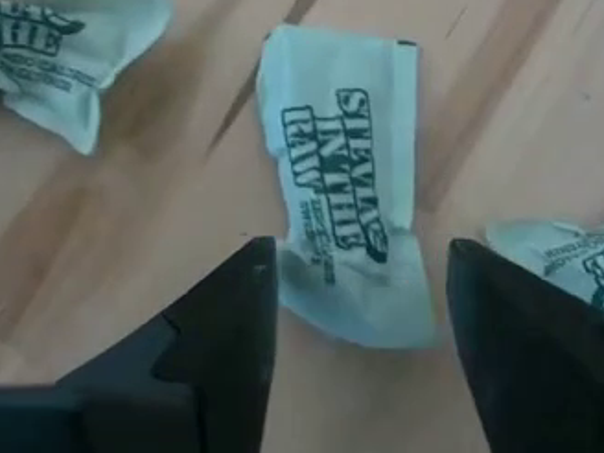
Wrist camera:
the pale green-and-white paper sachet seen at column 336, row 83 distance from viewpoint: 113 millimeters
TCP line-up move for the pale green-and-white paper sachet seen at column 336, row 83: Left: 5 millimeters, then up: 30 millimeters
